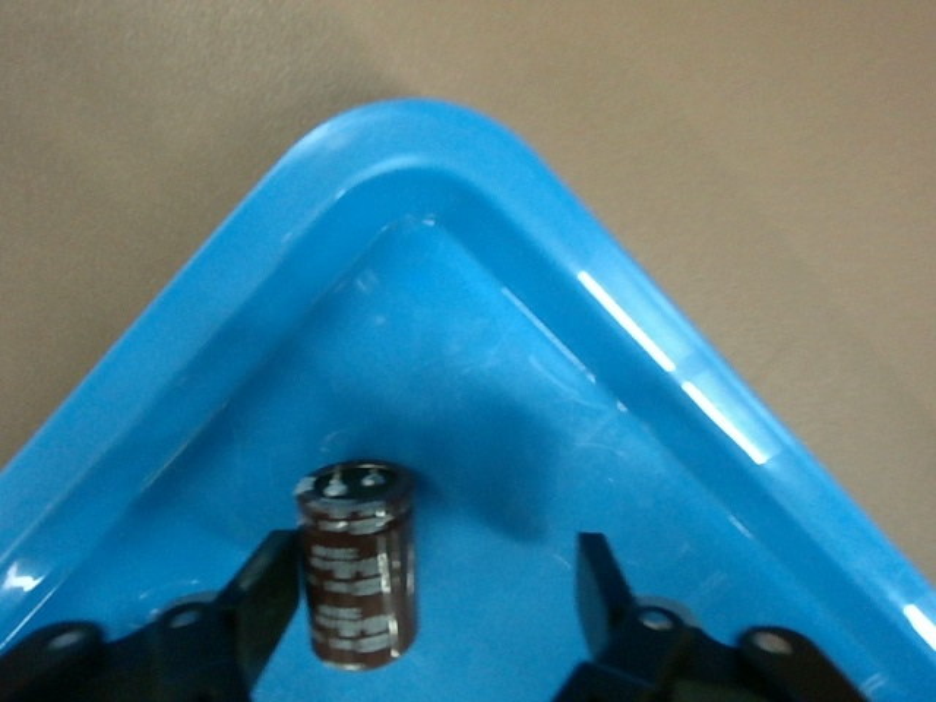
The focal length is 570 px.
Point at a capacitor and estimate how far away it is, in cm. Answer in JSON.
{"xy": [357, 563], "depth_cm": 12.9}
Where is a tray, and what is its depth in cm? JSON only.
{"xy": [438, 161], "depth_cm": 11.5}
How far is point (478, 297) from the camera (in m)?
0.152
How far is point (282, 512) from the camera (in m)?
0.159
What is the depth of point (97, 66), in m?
0.133
